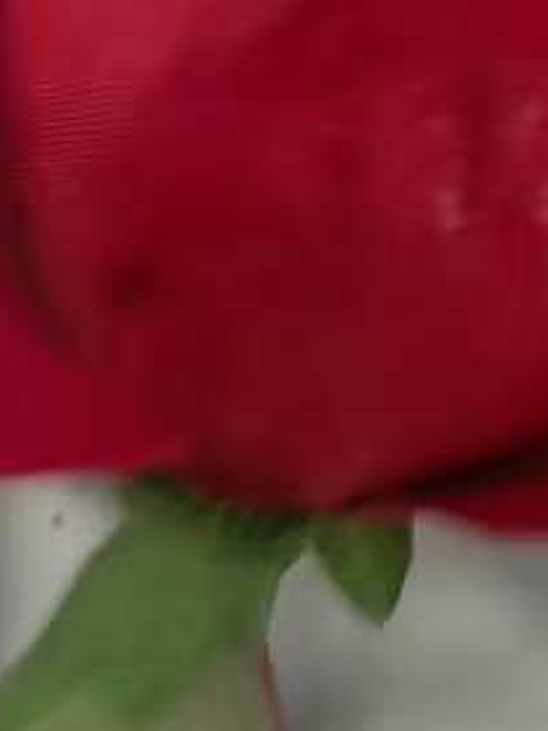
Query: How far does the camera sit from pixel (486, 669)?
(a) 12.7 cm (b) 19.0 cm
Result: (a) 12.7 cm
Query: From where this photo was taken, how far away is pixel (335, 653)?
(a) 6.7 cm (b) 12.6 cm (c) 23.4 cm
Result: (b) 12.6 cm
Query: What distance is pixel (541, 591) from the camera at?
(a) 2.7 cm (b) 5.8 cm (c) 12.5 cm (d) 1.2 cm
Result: (c) 12.5 cm
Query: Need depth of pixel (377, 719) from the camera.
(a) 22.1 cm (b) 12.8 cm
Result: (b) 12.8 cm
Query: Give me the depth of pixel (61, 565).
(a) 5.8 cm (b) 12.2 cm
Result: (b) 12.2 cm
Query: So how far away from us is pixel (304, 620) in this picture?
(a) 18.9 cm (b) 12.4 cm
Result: (b) 12.4 cm
